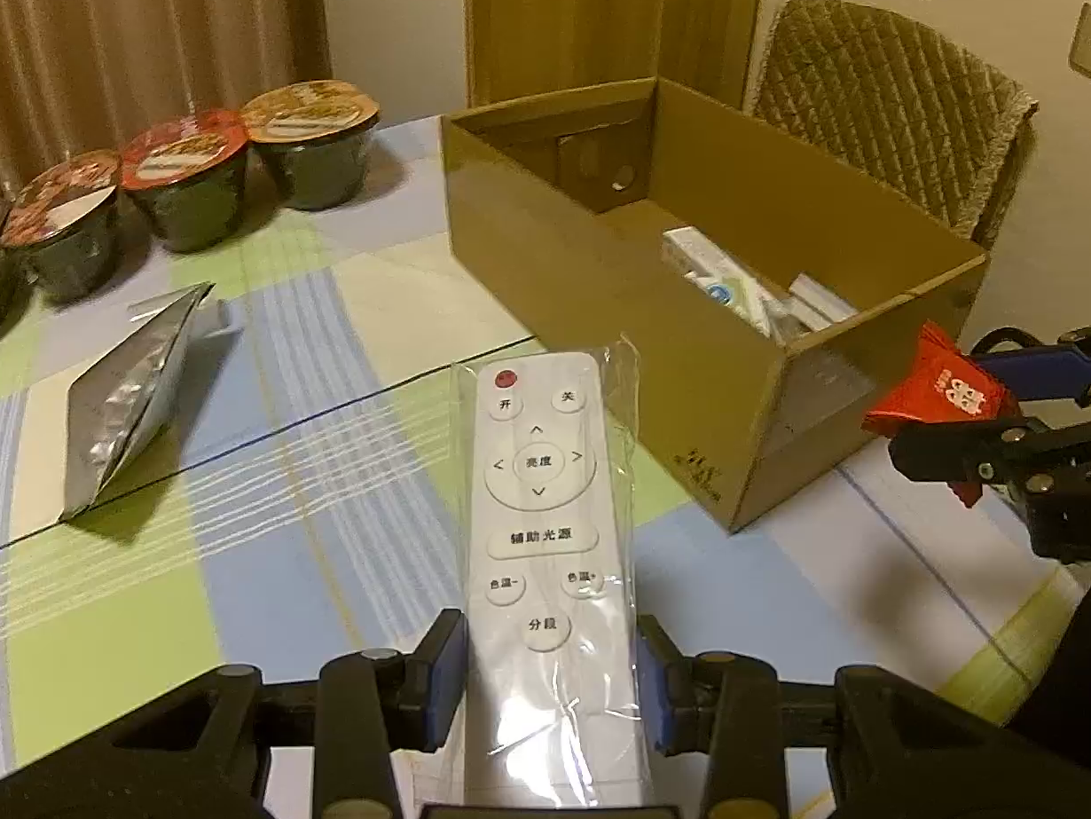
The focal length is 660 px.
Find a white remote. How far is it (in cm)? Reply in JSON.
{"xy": [552, 704], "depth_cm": 13.9}
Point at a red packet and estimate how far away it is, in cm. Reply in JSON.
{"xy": [945, 388], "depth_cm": 19.0}
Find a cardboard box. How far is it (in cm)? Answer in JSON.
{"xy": [724, 424], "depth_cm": 31.5}
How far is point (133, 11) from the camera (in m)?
0.95
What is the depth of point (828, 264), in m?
0.45
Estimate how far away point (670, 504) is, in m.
0.37
